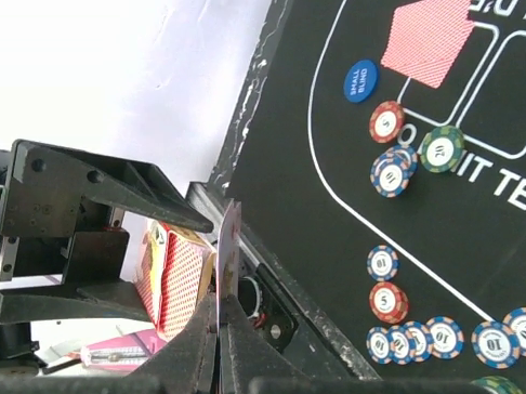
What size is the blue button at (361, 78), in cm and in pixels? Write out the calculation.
True span ≈ 4.9 cm
Edge pixels: (361, 61), (361, 101)
Span in the image = 101 − 61 = 40 px
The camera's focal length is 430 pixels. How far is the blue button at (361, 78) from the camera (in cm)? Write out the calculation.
Depth = focal length × true span ÷ span in the image = 430 × 4.9 ÷ 40 = 52.7 cm
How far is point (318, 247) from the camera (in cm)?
56.0
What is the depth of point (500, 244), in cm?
36.7
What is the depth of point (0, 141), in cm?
68.6
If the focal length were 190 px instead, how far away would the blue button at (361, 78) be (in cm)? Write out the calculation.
Depth = focal length × true span ÷ span in the image = 190 × 4.9 ÷ 40 = 23.3 cm
